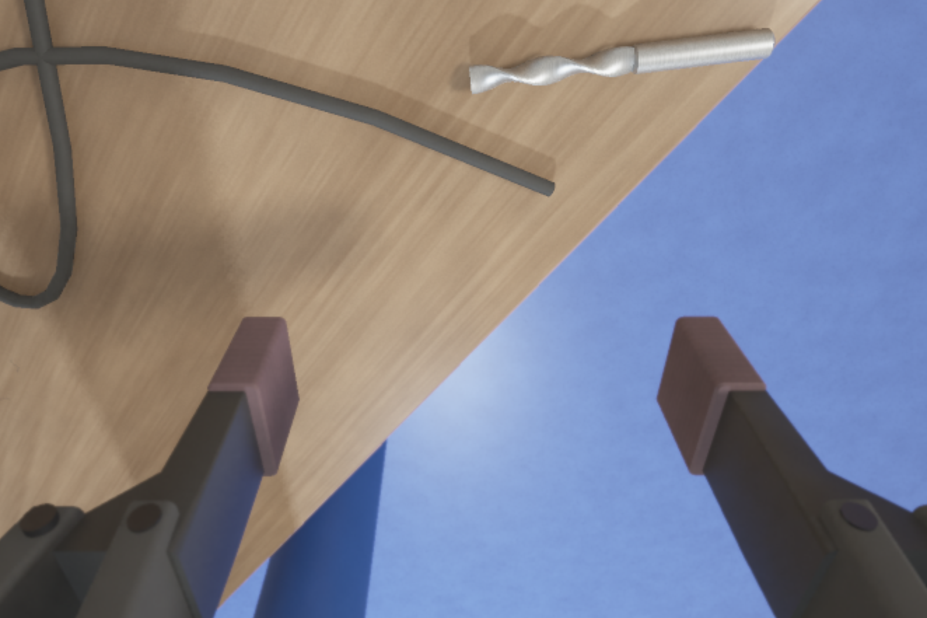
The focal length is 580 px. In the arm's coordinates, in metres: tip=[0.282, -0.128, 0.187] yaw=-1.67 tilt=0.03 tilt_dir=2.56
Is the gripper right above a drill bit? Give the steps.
Drill bit: at (633, 59)
Where the gripper would land: (469, 195)
Offset right in the picture: about 0.050 m
Offset up in the picture: about 0.050 m
Picture right, in the arm's axes = (cos(yaw), sin(yaw)) = (cos(-1.67), sin(-1.67)) = (-0.099, -0.995)
Picture up, in the arm's axes = (-sin(yaw), cos(yaw)) = (0.995, -0.099)
Move = offset right * picture right + offset up * picture up = 0.050 * (-0.099, -0.995) + 0.050 * (0.995, -0.099) = (0.045, -0.055) m
Target = tip + move = (0.282, -0.128) + (0.045, -0.055) = (0.327, -0.183) m
Distance to move = sqrt(0.045^2 + (-0.055)^2) = 0.071 m
Lined up (within 0.02 m)? 0.071 >= 0.02, so no
